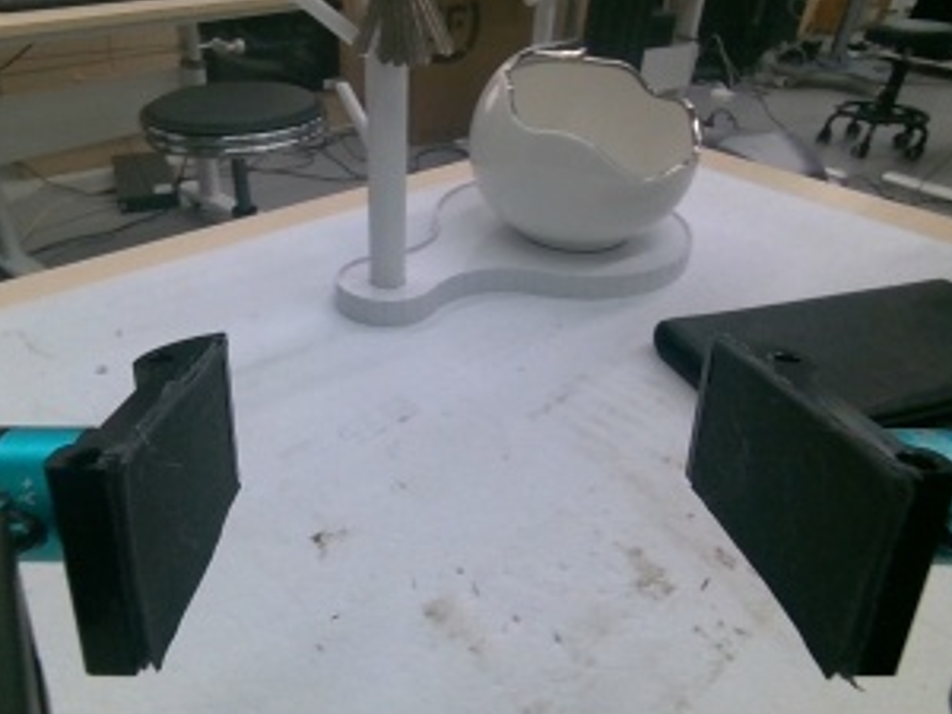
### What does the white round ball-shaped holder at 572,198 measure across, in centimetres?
My estimate is 12.4 centimetres.

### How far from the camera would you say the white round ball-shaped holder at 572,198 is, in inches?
It's about 14.9 inches away.

